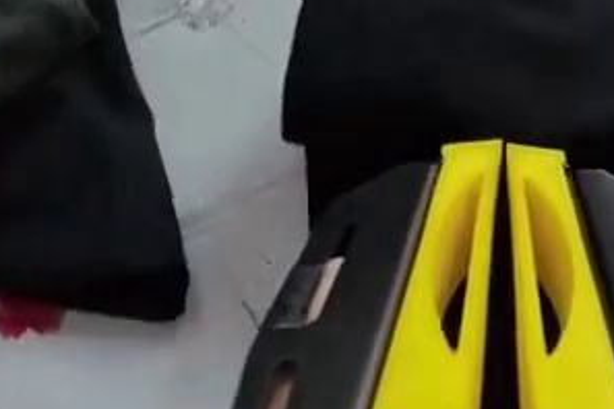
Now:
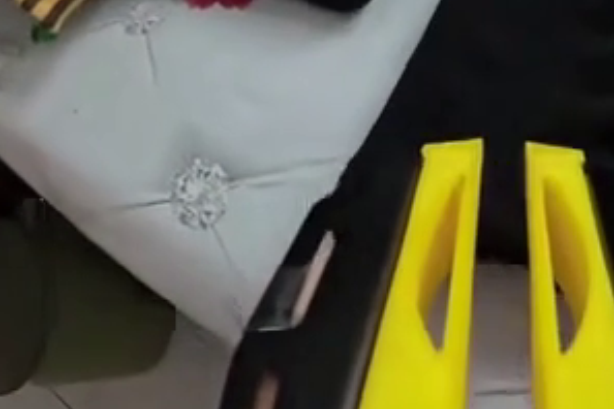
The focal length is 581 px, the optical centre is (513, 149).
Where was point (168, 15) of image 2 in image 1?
out of view
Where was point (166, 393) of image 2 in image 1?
out of view
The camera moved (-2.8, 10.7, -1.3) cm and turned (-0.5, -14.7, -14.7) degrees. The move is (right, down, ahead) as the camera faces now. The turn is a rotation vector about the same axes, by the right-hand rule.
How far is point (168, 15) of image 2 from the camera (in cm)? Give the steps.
Same point in image 1: out of view, so can't triangulate
Estimated depth ~ 27.7 cm
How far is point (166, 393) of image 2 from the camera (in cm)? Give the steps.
Same point in image 1: out of view, so can't triangulate
Estimated depth ~ 95.9 cm
